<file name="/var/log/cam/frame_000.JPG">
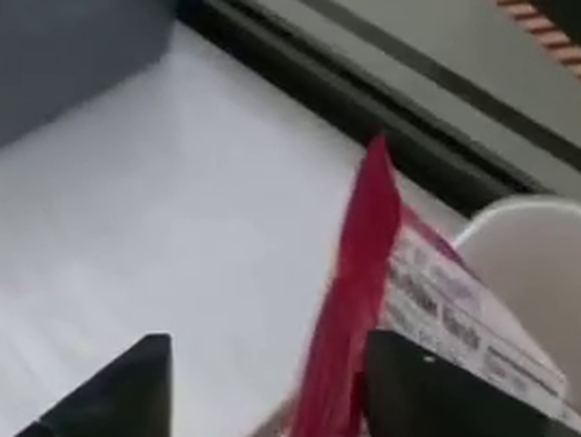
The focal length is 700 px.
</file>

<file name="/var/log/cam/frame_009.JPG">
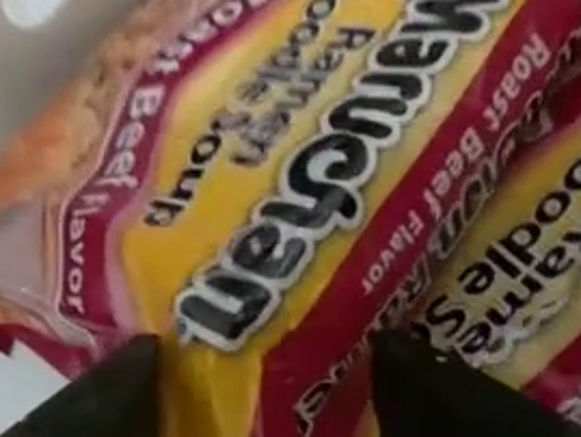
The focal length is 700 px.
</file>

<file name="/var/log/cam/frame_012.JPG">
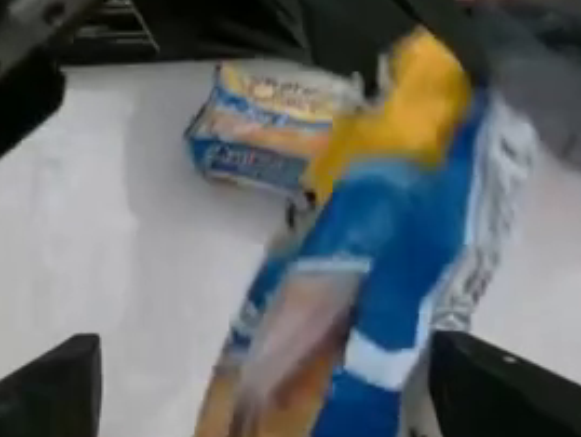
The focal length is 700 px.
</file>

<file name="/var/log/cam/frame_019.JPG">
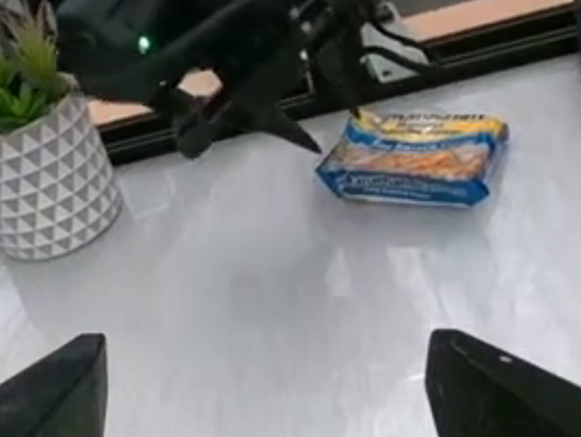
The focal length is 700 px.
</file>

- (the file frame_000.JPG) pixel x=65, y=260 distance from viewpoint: 237 mm.
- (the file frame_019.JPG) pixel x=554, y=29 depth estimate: 699 mm.
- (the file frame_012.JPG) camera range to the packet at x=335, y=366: 105 mm.
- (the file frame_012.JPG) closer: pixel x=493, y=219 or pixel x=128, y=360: Pixel x=493, y=219.
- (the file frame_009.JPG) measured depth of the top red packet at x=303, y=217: 107 mm.
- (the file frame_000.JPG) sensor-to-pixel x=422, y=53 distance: 1749 mm.
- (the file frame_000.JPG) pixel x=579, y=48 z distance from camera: 1853 mm.
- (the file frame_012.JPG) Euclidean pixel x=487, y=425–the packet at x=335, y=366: 23 mm.
